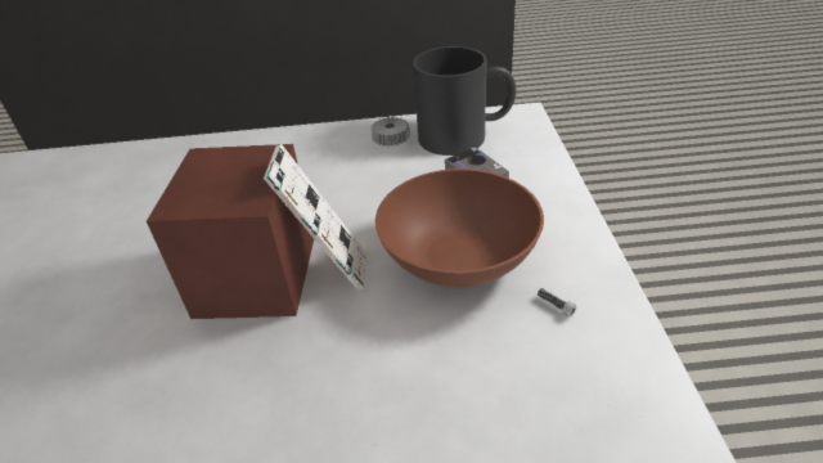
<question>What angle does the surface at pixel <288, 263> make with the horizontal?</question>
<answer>89°.</answer>
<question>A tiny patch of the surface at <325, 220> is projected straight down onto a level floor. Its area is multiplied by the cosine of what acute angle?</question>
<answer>65°.</answer>
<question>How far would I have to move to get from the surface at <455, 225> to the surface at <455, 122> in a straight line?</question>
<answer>14.5 centimetres.</answer>
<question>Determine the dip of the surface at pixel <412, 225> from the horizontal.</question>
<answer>45°.</answer>
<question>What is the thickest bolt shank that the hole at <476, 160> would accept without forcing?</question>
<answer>2.1 centimetres.</answer>
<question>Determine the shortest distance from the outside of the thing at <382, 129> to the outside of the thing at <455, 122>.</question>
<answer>1.1 centimetres.</answer>
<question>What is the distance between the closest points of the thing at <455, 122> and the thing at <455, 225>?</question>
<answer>10.4 centimetres.</answer>
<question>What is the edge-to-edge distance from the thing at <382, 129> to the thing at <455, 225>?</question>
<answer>14.9 centimetres.</answer>
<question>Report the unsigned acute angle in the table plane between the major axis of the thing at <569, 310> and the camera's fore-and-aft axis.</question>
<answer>41°.</answer>
